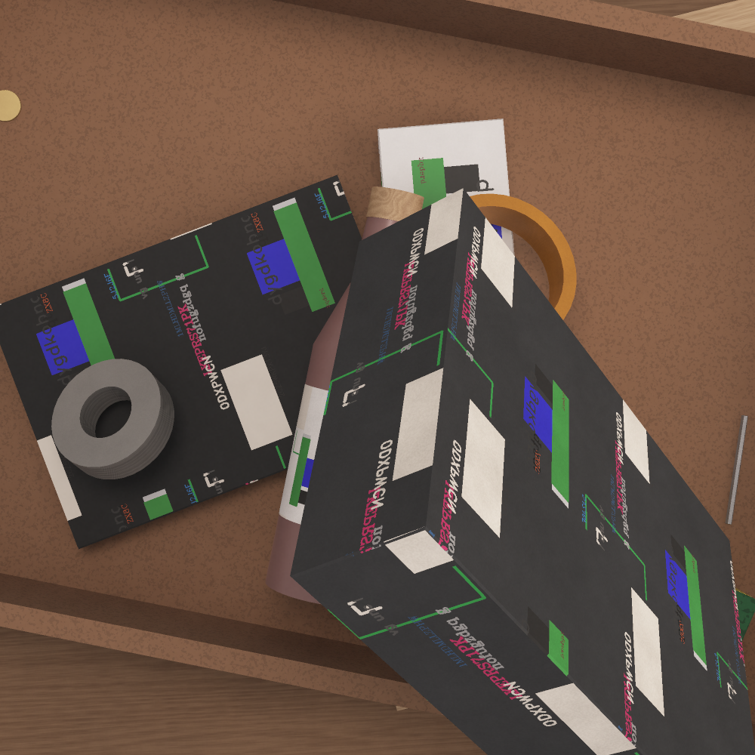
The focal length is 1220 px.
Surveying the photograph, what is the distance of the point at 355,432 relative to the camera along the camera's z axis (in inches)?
18.06

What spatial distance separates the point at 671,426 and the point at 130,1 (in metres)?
0.418

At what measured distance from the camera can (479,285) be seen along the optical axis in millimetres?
511

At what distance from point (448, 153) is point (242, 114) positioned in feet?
0.425

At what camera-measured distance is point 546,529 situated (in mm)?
475

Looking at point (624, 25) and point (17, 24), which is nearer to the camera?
point (624, 25)

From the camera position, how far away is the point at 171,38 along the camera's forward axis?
743 mm

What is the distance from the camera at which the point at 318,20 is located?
0.743 m

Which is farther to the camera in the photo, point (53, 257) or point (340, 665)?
point (53, 257)

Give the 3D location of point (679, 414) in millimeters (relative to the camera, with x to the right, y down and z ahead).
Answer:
(183, 23, 742)

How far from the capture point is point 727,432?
2.435 ft

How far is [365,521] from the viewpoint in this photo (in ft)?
1.372

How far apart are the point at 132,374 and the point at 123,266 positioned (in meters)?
0.070

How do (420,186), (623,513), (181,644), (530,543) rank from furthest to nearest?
(420,186), (181,644), (623,513), (530,543)

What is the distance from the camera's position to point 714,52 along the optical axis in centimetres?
67.5

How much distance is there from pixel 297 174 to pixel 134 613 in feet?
0.910

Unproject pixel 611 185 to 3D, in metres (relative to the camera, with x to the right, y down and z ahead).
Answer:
(0.142, -0.117, 0.743)
